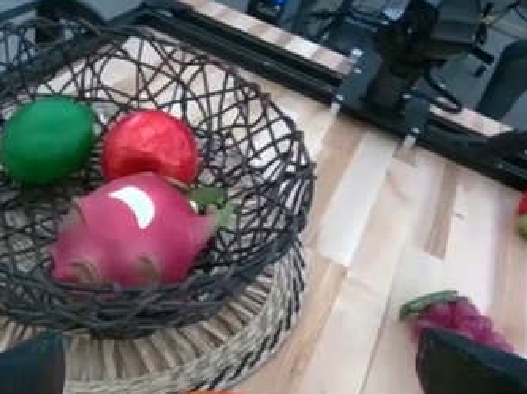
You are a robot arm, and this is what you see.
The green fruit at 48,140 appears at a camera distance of 421mm.
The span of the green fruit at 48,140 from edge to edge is 75mm.
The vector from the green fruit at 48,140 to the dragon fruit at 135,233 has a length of 157mm.
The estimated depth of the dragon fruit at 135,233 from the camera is 317mm.
